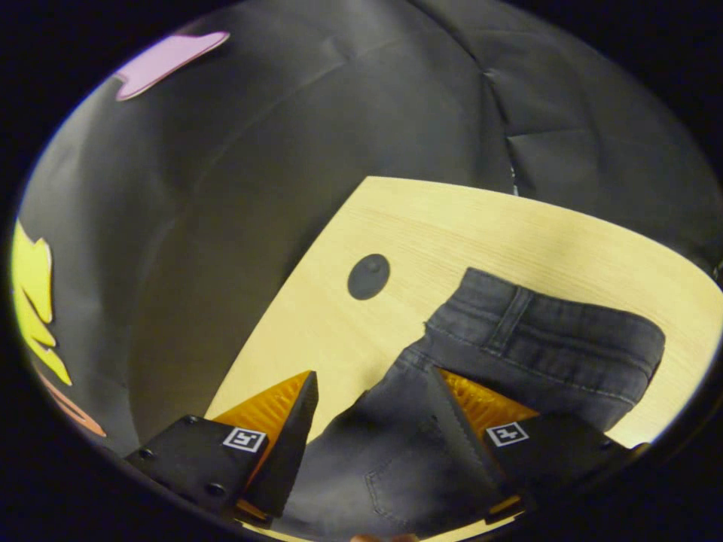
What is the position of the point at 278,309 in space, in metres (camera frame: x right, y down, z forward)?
(-0.113, 0.058, 0.310)

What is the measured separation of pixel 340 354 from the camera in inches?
8.16

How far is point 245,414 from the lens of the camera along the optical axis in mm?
81

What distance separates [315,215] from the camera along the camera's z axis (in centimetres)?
32.3

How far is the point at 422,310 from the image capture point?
0.18 meters

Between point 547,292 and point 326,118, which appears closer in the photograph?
point 547,292

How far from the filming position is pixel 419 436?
0.11 meters

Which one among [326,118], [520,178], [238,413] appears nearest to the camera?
[238,413]

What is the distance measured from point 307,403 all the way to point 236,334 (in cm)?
25.8

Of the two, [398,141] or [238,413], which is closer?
[238,413]

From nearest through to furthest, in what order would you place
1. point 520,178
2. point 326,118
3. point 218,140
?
1. point 218,140
2. point 326,118
3. point 520,178

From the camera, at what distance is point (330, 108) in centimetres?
25.9

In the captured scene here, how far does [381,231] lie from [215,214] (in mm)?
194

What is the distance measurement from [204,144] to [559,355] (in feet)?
1.22

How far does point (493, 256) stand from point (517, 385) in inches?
4.24

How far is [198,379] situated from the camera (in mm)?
287

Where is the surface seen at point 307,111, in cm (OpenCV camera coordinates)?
(-7.2, -23.7, 24.6)

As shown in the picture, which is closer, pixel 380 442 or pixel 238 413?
pixel 238 413

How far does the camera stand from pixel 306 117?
0.819 feet

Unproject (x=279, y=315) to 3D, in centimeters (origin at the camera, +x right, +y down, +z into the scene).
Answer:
(-10.9, 6.7, 30.2)

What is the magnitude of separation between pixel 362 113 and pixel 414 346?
1.130 ft

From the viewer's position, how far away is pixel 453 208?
8.37 inches

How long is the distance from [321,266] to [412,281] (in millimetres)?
132
